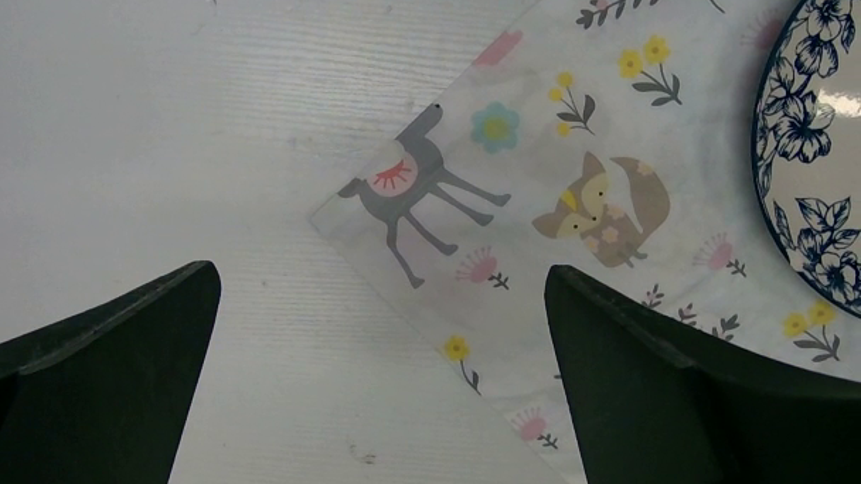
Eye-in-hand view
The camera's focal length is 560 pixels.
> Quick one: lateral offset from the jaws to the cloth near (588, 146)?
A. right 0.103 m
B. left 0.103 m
A
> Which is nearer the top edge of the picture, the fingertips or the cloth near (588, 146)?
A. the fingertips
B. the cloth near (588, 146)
B
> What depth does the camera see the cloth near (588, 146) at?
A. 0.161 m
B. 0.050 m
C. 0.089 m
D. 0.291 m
D
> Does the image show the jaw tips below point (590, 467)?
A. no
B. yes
A
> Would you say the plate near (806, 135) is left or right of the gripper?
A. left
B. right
B
